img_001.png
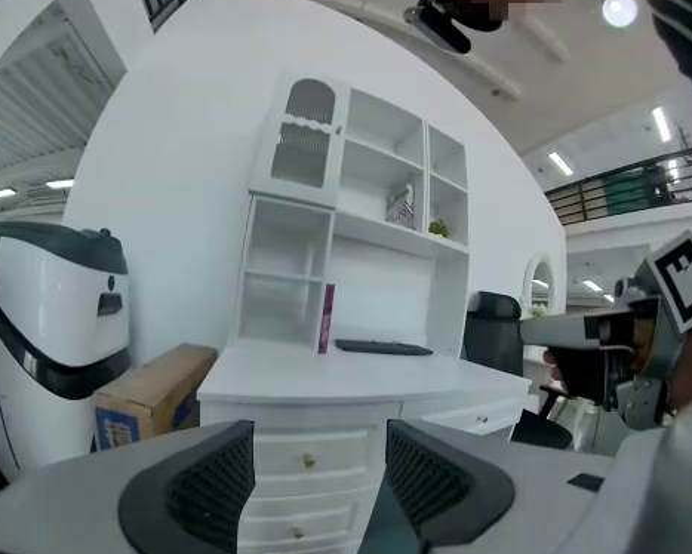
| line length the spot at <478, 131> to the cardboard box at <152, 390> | 2523 mm. |
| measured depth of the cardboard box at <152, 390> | 358 mm. |
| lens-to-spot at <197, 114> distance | 960 mm. |
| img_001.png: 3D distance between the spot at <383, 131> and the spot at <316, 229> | 725 mm. |
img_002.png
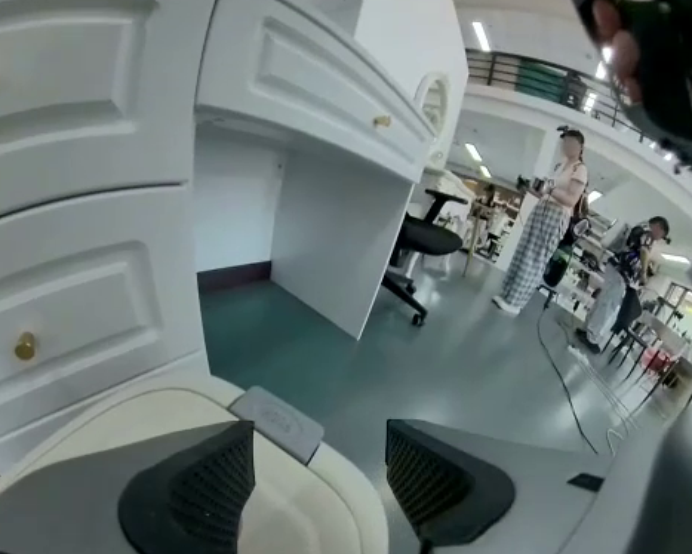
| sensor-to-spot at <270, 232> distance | 1102 mm. |
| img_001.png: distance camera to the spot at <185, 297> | 873 mm. |
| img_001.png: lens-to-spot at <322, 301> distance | 744 mm. |
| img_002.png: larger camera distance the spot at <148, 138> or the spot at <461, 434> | The spot at <148, 138>. |
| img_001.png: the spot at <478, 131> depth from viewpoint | 1644 mm. |
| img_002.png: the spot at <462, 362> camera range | 911 mm. |
